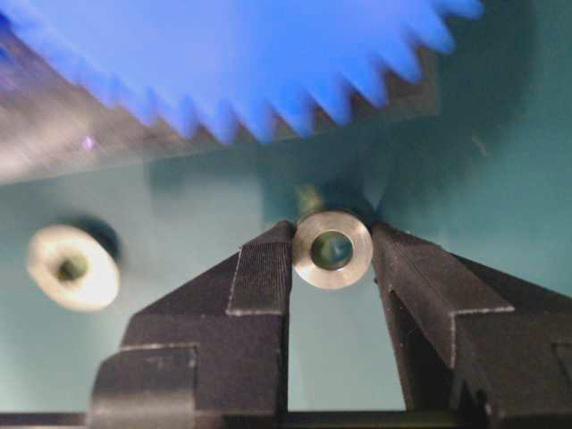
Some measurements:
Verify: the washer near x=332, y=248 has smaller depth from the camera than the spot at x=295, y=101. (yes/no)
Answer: no
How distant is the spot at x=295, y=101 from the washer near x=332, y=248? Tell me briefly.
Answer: Close to 3.0 inches.
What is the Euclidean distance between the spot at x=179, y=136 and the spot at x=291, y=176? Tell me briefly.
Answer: About 1.6 inches.
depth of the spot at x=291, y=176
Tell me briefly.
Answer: 6.8 inches from the camera.
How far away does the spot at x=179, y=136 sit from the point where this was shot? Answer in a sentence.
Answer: The spot at x=179, y=136 sits about 5.7 inches away.
